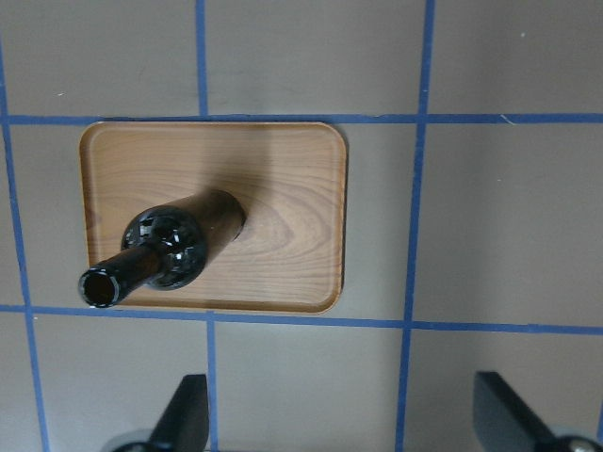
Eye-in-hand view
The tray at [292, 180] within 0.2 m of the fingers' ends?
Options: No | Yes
No
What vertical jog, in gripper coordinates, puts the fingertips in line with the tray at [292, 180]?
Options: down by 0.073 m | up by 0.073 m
up by 0.073 m
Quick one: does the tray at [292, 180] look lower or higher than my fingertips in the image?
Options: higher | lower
higher
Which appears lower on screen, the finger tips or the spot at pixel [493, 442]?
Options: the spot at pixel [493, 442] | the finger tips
the spot at pixel [493, 442]
